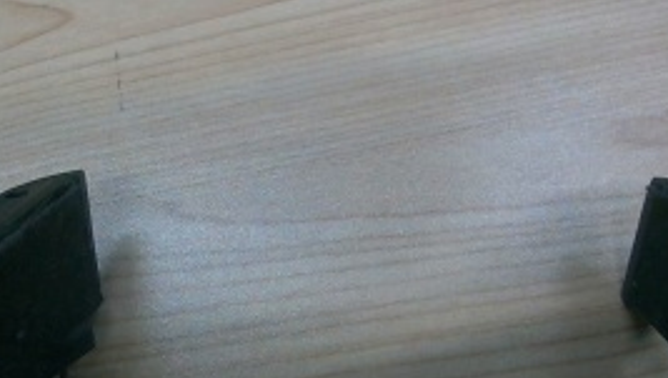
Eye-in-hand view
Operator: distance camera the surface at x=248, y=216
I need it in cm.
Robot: Maybe 13.1 centimeters.
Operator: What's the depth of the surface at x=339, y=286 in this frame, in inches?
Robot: 4.9 inches from the camera.
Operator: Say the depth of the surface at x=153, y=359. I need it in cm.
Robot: Estimated at 11.9 centimeters.
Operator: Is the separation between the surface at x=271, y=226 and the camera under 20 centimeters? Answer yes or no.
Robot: yes
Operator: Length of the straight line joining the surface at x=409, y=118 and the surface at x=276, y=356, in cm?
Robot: ~6.7 centimeters
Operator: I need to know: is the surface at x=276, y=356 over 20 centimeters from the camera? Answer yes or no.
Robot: no
